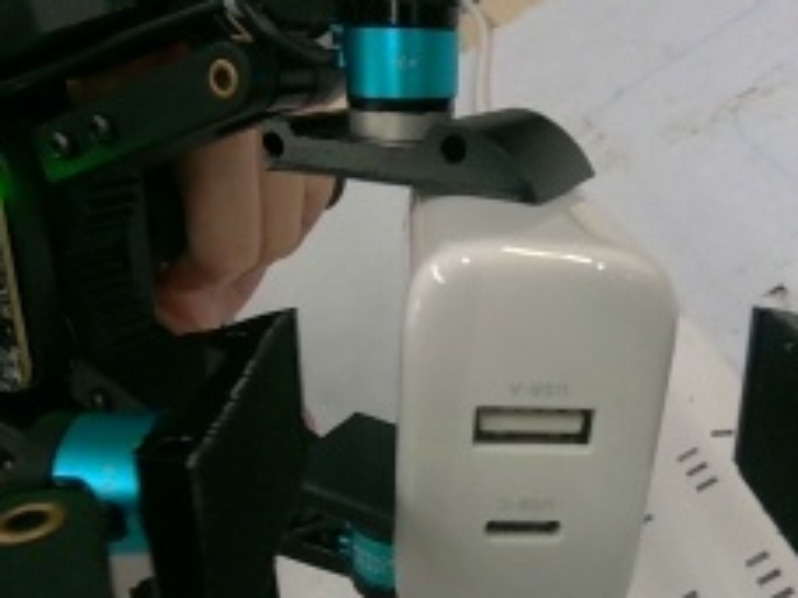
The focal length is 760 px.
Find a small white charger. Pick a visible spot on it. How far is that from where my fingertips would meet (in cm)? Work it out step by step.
Where the fingertips would meet: at (503, 361), depth ≈ 11.2 cm
Small white charger: at (540, 312), depth ≈ 8.4 cm
Ahead = object depth - fingertip depth = 8.4 - 11.2 = -2.8 cm
Right of the fingertips ≈ 0.2 cm
Down from the fingertips ≈ -0.7 cm
Distance = sqrt(ahead^2 + right^2 + down^2) = sqrt((-2.8)^2 + 0.2^2 + (-0.7)^2) = 2.9 cm
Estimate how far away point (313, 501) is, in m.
0.124
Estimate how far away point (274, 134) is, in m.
0.109
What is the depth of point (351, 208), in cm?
49.0
